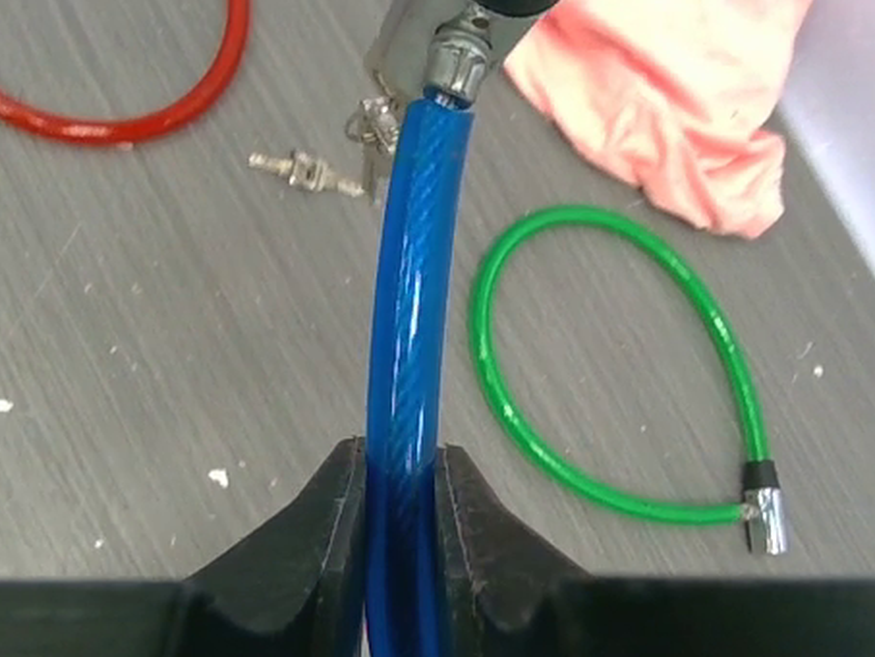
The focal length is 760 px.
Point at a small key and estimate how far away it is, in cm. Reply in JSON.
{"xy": [310, 174], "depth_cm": 43.8}
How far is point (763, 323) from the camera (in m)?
0.533
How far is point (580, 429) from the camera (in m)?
0.460
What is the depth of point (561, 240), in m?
0.492
